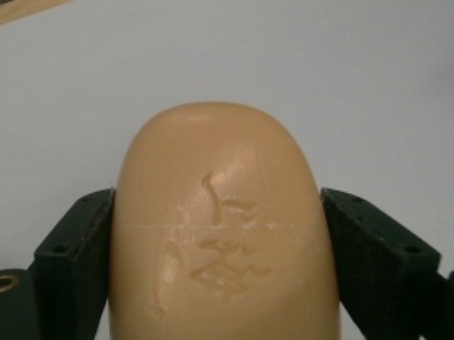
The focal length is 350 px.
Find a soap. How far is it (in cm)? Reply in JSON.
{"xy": [224, 297], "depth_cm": 6.8}
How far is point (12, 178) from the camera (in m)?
0.232
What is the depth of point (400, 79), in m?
0.279
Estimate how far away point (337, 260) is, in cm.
8.4
